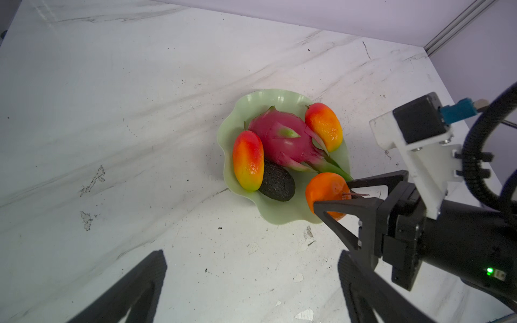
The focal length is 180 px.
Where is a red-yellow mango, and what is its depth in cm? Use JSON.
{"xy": [248, 160], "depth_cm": 24.4}
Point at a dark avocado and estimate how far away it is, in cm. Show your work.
Position in the image: (276, 182)
Edge pixels: (274, 199), (282, 167)
Size in pixels = √((282 − 274)² + (199 − 167)²) = 33 px
Physical size ≈ 5.0 cm
Depth = focal length × physical size / size in pixels = 180 × 5.0 / 33 = 27.3 cm
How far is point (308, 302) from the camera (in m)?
0.280
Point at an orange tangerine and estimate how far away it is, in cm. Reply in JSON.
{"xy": [325, 193], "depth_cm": 23.1}
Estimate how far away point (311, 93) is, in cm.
44.2
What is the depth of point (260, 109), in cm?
33.3
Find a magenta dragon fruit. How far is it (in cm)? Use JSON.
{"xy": [279, 136], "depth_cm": 27.0}
